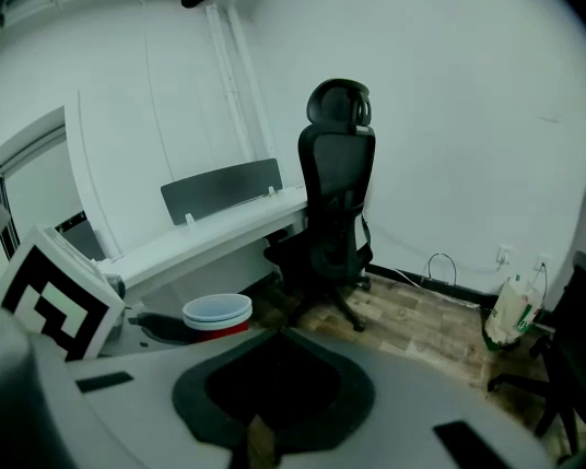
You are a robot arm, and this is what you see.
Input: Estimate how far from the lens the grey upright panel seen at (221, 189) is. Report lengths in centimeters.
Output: 95.9 centimeters
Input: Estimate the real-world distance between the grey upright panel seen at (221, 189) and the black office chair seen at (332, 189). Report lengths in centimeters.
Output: 67.7 centimeters
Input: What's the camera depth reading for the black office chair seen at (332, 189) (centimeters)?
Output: 66.1 centimeters
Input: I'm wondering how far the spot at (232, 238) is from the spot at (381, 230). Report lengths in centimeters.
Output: 103.0 centimeters
